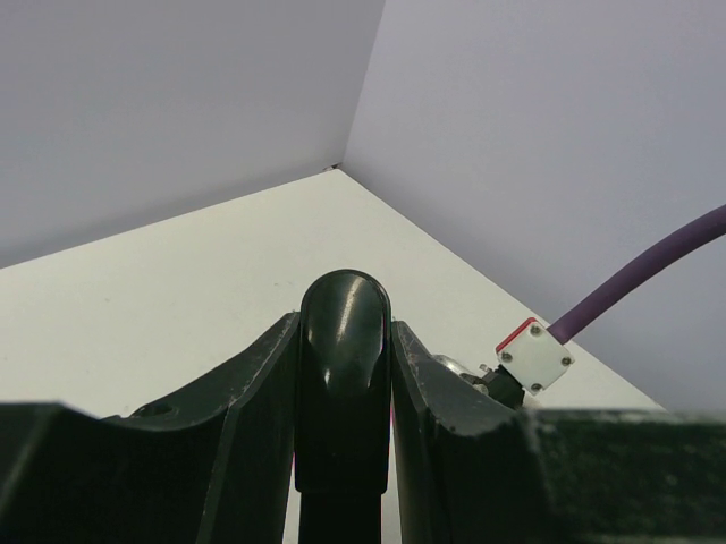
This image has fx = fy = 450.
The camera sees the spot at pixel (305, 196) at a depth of 69.3 cm.
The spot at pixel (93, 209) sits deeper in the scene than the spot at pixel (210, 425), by 43.9 cm.
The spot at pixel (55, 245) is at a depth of 49.4 cm.
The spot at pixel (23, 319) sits 41.8 cm from the camera.
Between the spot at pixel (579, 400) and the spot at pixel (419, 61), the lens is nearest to the spot at pixel (579, 400).
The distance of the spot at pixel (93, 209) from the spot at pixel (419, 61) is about 48.0 cm.
